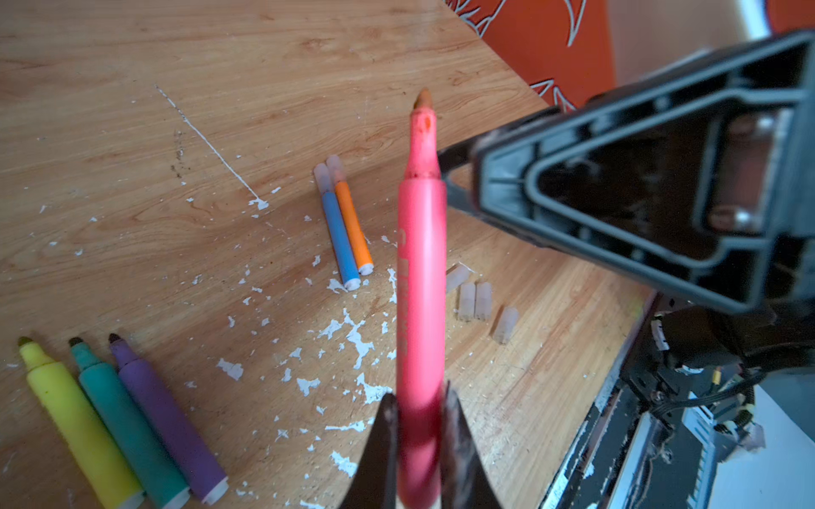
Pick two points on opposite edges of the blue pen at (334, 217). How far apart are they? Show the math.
Real size: about 13.6 cm
Opposite edges: (320, 163), (353, 290)
Size in pixels = sqrt((353 - 320)^2 + (290 - 163)^2) = 131 px
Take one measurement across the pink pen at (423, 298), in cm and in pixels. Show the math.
Real size: about 1.4 cm
Opposite edges: (397, 298), (445, 299)
Size in pixels = sqrt((445 - 397)^2 + (299 - 298)^2) = 48 px
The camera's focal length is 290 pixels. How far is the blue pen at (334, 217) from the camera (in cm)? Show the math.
Depth = focal length * real size / size in pixels = 290 * 13.6 / 131 = 30.1 cm
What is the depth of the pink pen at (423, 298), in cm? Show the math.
Depth = focal length * real size / size in pixels = 290 * 1.4 / 48 = 8.5 cm
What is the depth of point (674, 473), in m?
0.28
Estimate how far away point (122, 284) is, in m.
0.21
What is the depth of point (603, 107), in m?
0.07
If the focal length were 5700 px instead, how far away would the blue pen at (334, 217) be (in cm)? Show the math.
Depth = focal length * real size / size in pixels = 5700 * 13.6 / 131 = 591.8 cm
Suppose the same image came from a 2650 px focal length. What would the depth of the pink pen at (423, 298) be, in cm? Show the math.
Depth = focal length * real size / size in pixels = 2650 * 1.4 / 48 = 77.3 cm
